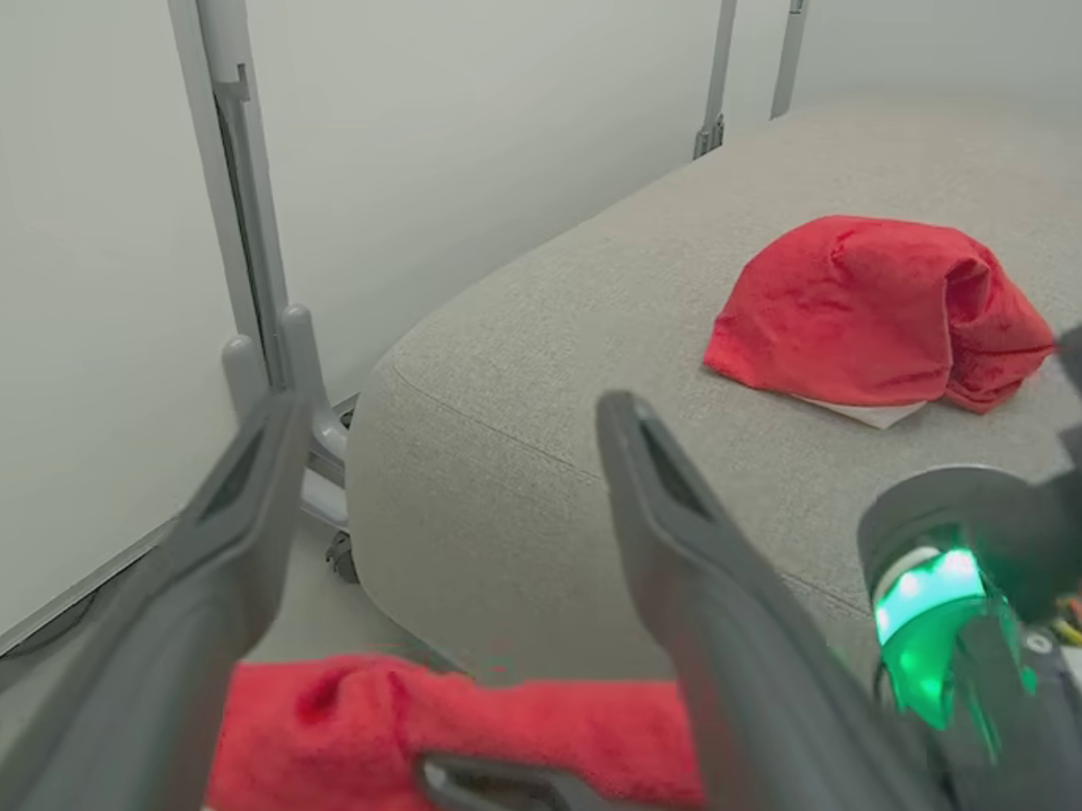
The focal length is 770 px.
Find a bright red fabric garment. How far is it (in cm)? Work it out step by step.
Pixel: (875, 317)
Edge pixels: (873, 405), (893, 221)
Size in pixels = √((893 - 873)² + (405 - 221)²) = 185 px
Actual size ≈ 10.7 cm
Distance = focal length × actual size / size in pixels = 770 × 10.7 / 185 = 44.5 cm
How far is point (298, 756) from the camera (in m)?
0.13
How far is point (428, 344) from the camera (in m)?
0.59
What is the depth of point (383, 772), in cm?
13.3
